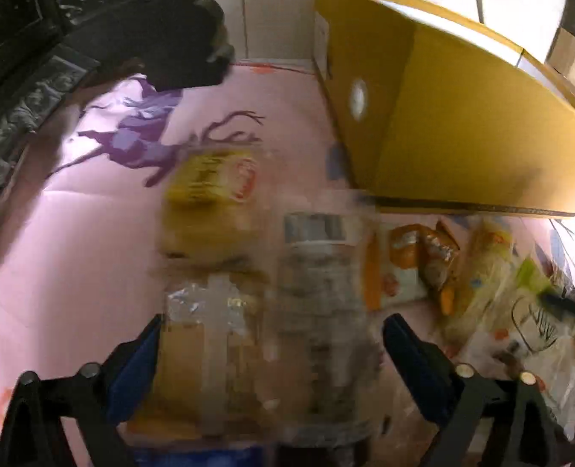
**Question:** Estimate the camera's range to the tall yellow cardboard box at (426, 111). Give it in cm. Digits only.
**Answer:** 9.6

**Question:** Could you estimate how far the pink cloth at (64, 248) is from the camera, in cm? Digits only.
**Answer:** 13.5

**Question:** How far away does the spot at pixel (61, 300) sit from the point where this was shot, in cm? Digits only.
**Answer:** 11.6

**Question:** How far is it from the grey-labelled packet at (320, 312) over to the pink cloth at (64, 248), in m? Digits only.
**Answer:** 0.176

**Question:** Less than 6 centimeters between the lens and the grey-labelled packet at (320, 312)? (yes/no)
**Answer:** no

